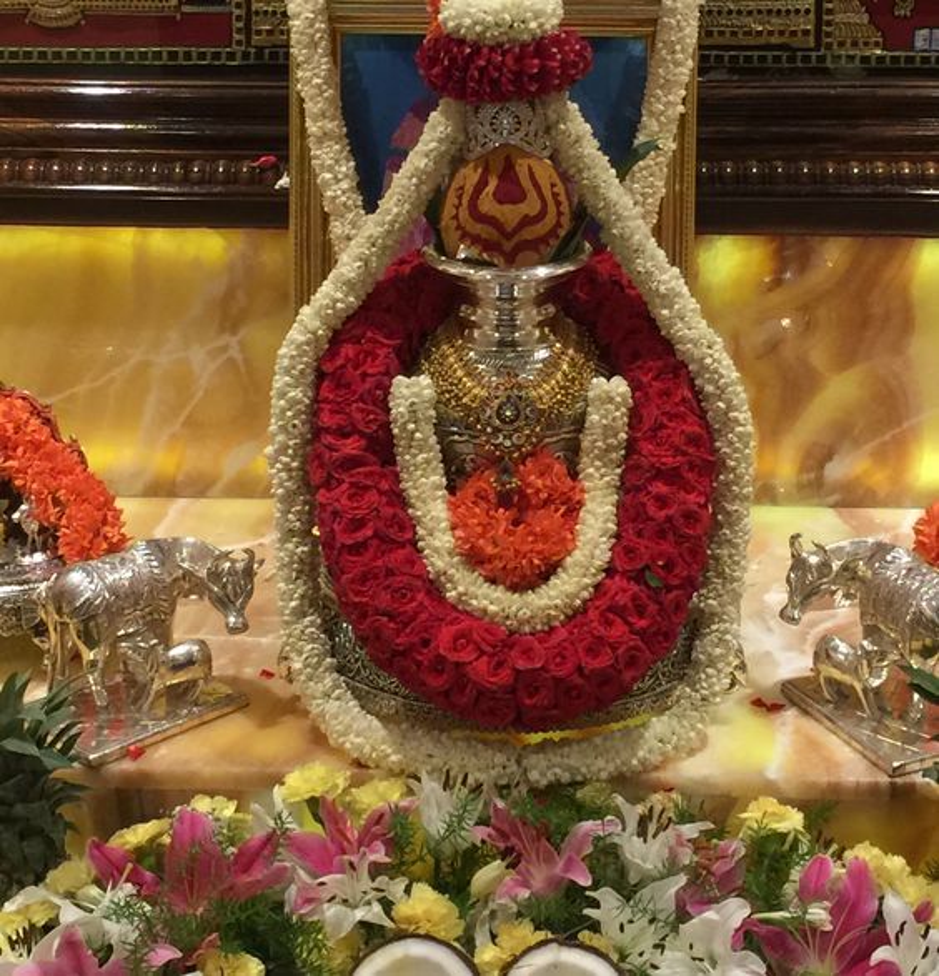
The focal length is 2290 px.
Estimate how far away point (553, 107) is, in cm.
196.1
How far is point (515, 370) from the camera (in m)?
1.987
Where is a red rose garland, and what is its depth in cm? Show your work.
Pixel: (390, 542)
Endpoints: (377, 288), (616, 698)
Apparent size = sqrt((616 - 377)^2 + (698 - 288)^2) = 475 px
True size ≈ 40.7 cm
Distance from the camera = focal length * true size / apparent size = 2290 * 40.7 / 475 = 196.2 cm
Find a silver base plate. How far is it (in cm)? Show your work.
Pixel: (145, 728)
Endpoints: (75, 746), (247, 698)
Apparent size = sqrt((247 - 75)^2 + (746 - 698)^2) = 179 px
True size ≈ 15.9 cm
Distance from the camera = focal length * true size / apparent size = 2290 * 15.9 / 179 = 203.4 cm
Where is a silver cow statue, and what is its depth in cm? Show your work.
Pixel: (142, 618)
Endpoints: (49, 663), (260, 563)
Apparent size = sqrt((260 - 49)^2 + (663 - 563)^2) = 233 px
True size ≈ 21.1 cm
Distance from the camera = focal length * true size / apparent size = 2290 * 21.1 / 233 = 207.4 cm
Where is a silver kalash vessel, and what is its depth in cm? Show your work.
Pixel: (508, 368)
Endpoints: (506, 483), (511, 268)
Apparent size = sqrt((511 - 506)^2 + (483 - 268)^2) = 215 px
True size ≈ 18.7 cm
Distance from the camera = focal length * true size / apparent size = 2290 * 18.7 / 215 = 199.2 cm
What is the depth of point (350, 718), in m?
2.006
